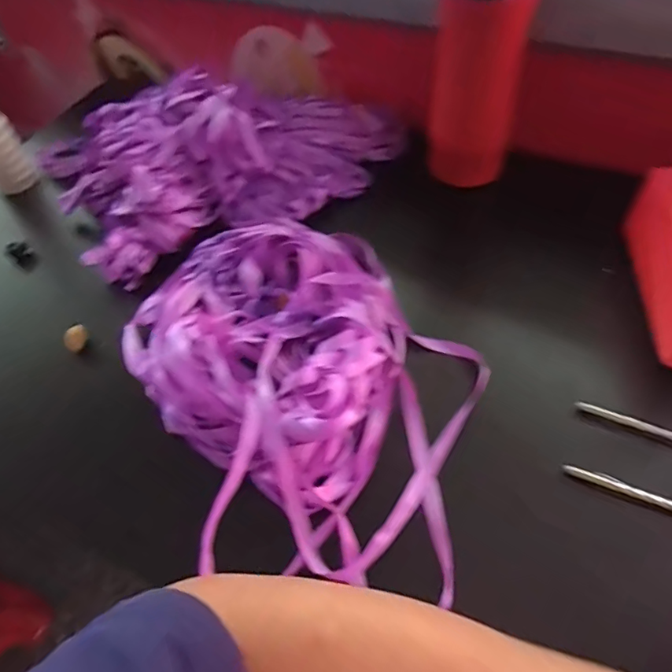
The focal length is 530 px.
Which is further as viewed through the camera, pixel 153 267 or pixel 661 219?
pixel 153 267

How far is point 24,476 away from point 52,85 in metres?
0.753

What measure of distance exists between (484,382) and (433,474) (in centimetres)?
7.9

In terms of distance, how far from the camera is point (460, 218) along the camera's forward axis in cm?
55.3

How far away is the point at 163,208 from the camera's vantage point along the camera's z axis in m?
0.478

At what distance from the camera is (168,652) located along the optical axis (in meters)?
0.215

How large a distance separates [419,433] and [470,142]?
280mm

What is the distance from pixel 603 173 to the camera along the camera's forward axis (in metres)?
0.492

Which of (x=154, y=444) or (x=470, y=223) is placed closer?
(x=470, y=223)

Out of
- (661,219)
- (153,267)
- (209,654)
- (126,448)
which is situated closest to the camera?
(209,654)

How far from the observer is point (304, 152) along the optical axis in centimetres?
53.6

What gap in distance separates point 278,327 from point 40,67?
2.696 ft

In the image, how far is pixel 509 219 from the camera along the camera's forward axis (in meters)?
0.537

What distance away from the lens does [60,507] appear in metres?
1.171

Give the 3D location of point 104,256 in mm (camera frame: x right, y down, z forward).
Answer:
(-206, -70, 471)

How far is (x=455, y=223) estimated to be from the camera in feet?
1.822

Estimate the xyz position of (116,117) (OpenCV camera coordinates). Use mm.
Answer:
(-226, -225, 545)

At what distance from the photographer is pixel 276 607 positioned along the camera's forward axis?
0.245 metres

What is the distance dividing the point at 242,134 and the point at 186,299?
18.0 centimetres

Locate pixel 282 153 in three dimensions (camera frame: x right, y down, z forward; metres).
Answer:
(-0.053, -0.183, 0.529)

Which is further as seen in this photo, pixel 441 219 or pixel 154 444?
pixel 154 444

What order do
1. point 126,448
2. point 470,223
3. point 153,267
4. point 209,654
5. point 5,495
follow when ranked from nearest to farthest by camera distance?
point 209,654, point 153,267, point 470,223, point 5,495, point 126,448

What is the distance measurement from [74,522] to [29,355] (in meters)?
0.499
